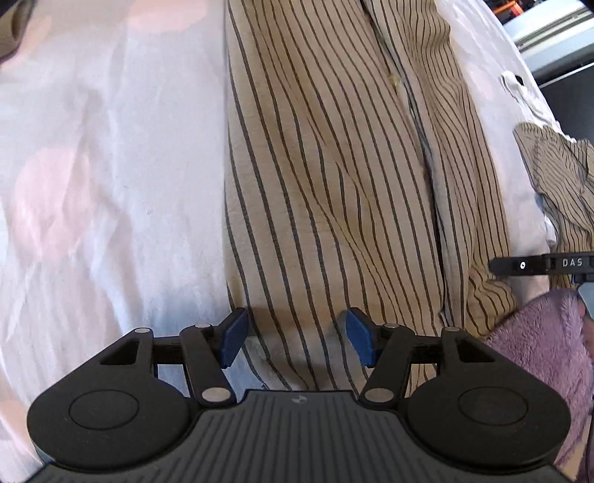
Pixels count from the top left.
What's the length of the vector from the point at (296, 259) to the white sheet @ (104, 178)?
10.8 centimetres
From this vantage point, how far off is the white sheet @ (104, 178)?
11.2 centimetres
What's the camera depth reading for the point at (133, 311)?
11.3 centimetres
What's the depth to the point at (156, 39)?
12.0 centimetres
Depth estimate for the point at (529, 190), please.
28.8 centimetres
what depth is the point at (79, 146) at
10.6 centimetres
depth from camera for the point at (164, 127)
12.4 centimetres
What is the Euclidean distance between the point at (529, 190) and the point at (156, 39)?
45.9 centimetres
